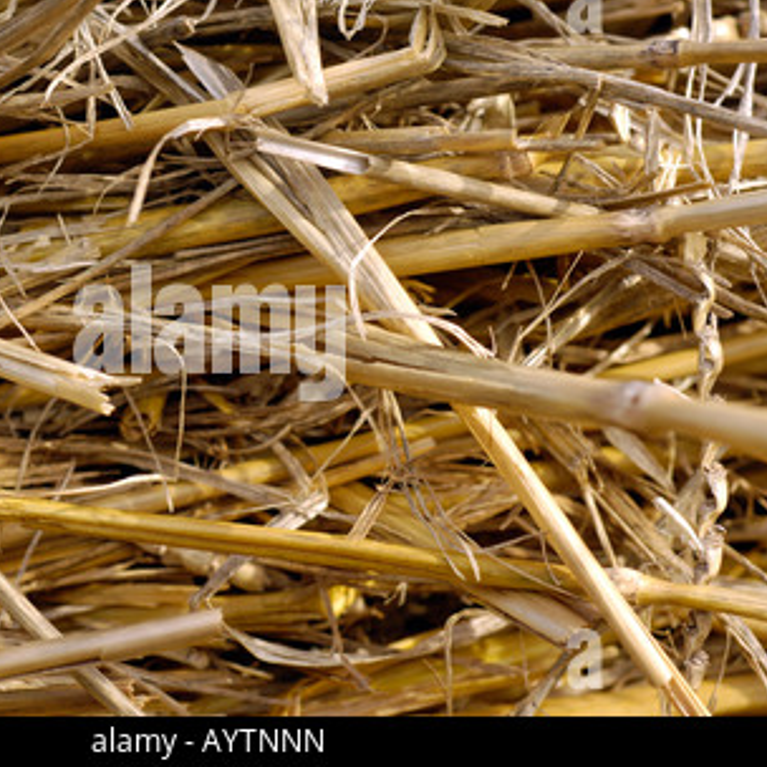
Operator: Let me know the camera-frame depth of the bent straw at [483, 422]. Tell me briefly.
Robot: 20.9 cm from the camera.
